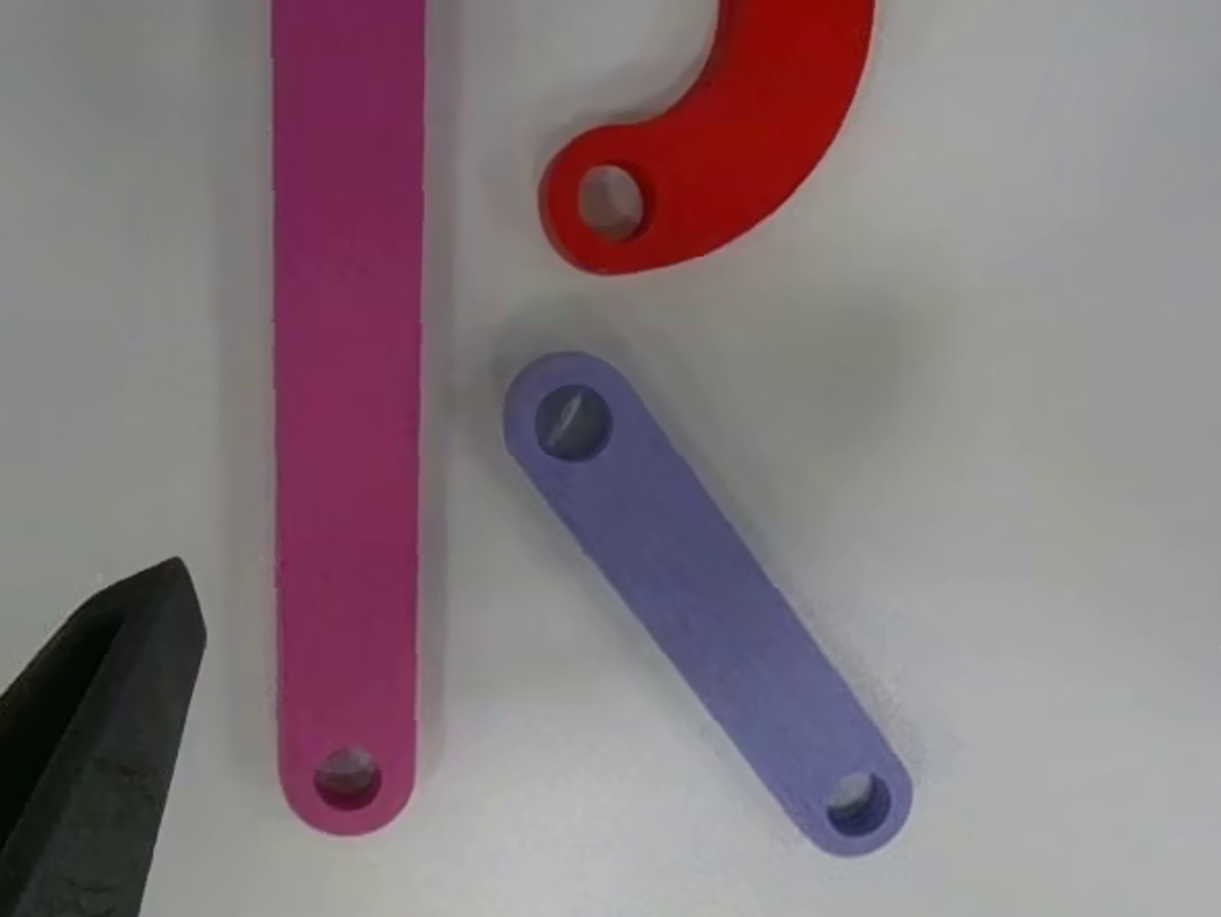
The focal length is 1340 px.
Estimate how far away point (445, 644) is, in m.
0.186
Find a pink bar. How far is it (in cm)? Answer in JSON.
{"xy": [330, 56], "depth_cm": 15.8}
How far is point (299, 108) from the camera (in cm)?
15.9
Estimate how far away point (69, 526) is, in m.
0.171
